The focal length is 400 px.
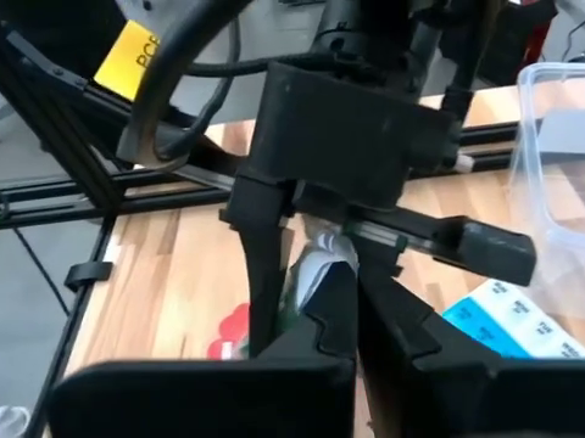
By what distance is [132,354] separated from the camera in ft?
1.47

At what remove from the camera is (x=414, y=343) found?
64 mm

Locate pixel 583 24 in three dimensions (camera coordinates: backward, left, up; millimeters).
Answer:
(-2075, -1602, 1070)

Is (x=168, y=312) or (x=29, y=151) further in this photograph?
(x=29, y=151)

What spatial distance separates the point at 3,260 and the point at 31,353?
1.739 ft

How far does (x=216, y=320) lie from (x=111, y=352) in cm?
12.1

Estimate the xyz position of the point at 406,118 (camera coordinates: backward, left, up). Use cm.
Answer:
(-11.7, -3.4, 3.0)

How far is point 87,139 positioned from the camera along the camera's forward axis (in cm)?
51.3

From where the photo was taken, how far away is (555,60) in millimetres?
1899

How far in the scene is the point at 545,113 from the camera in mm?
482

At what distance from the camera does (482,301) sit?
38.4cm

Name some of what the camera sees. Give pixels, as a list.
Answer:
- pale wrap [322,263]

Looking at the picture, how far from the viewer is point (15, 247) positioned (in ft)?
5.72

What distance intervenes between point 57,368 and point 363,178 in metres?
0.47

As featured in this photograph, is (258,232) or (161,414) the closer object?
(161,414)

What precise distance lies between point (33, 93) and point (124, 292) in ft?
0.81

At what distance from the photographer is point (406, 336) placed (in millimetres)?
66

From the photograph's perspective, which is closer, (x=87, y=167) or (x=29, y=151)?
(x=87, y=167)
